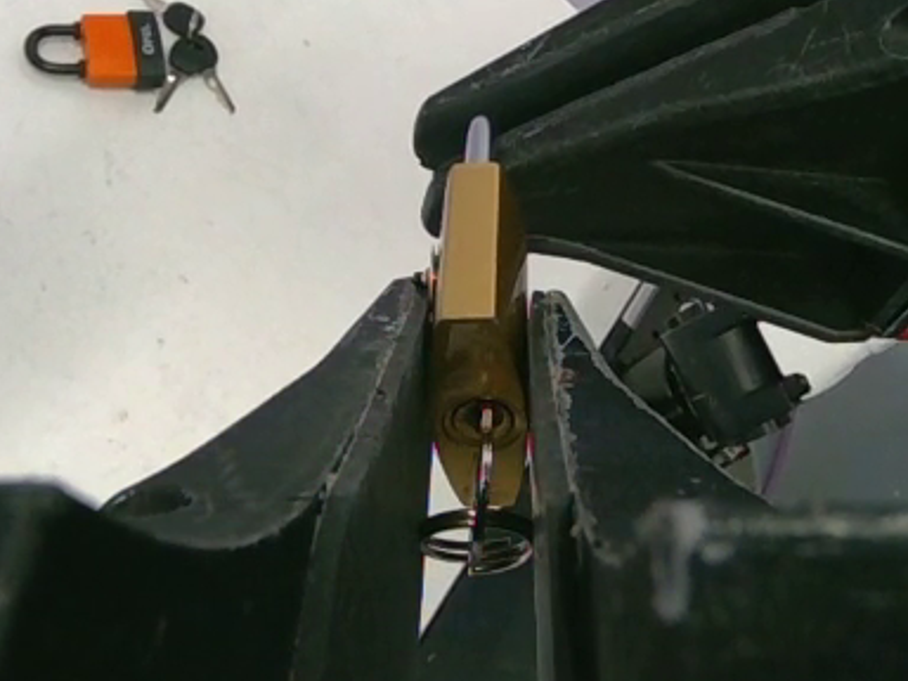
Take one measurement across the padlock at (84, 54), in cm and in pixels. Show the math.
True size ≈ 7.3 cm
Edges: (30, 59), (164, 49)
Size in pixels = √((164 − 30)² + (59 − 49)²) = 134 px
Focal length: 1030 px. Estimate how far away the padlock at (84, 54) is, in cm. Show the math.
Distance from the camera = focal length × true size / size in pixels = 1030 × 7.3 / 134 = 56.1 cm
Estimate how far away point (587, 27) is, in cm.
15.8
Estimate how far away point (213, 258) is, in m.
0.578
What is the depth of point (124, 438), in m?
0.510
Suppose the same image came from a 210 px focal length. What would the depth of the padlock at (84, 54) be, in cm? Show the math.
Distance from the camera = focal length × true size / size in pixels = 210 × 7.3 / 134 = 11.4 cm
